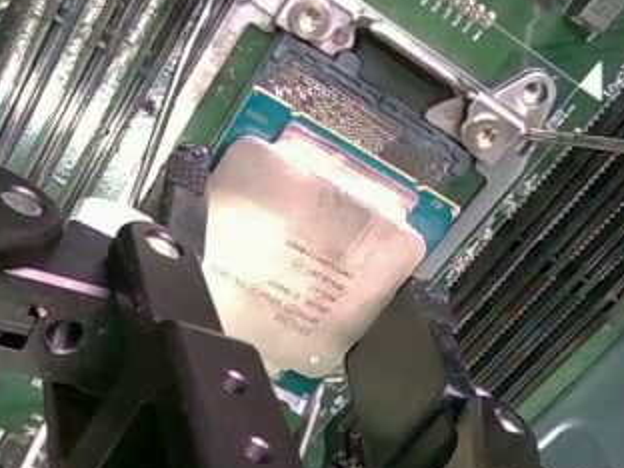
Estimate the distance between the camera and point 281,255. I need it in cm. The camera is 14.7 centimeters from point 281,255.
What's the z-distance of point 503,287 from the camera (cm)? Looks like 20.3 centimeters.
Give me the range from the camera to point 603,123. I need it in cm. Its depth is about 18.7 centimeters.
distance camera point 563,369
I need it in cm. 21.3 centimeters or so.
